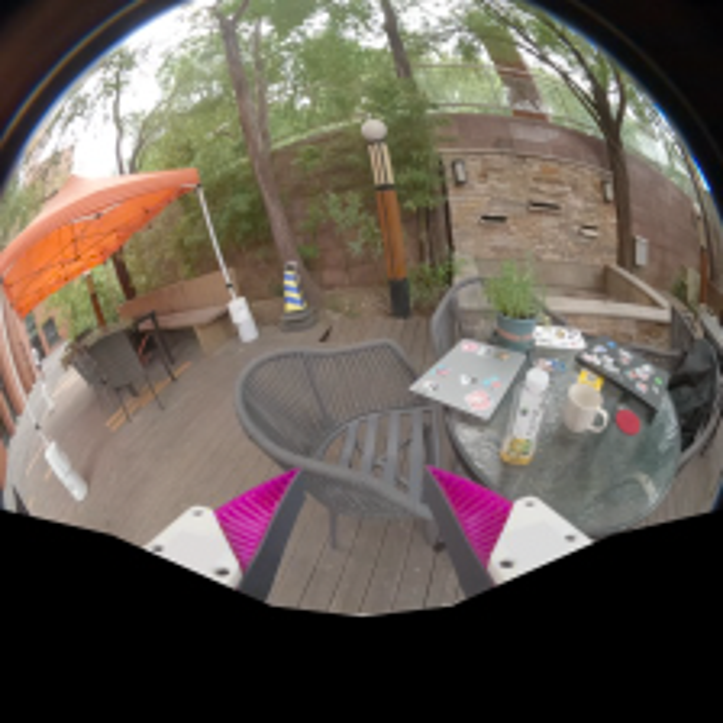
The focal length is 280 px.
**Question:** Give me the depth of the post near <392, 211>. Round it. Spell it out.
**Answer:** Two hundred sixty centimetres.

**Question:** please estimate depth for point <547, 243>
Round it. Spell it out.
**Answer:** Two hundred eighty-five centimetres.

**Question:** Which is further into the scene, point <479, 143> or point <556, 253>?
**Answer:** Point <556, 253>.

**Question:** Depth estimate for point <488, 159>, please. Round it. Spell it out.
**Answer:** Two hundred fifty-four centimetres.

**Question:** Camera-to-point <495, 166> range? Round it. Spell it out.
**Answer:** Two hundred fifty-six centimetres.

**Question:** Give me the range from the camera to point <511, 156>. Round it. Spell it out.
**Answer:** Two hundred forty centimetres.

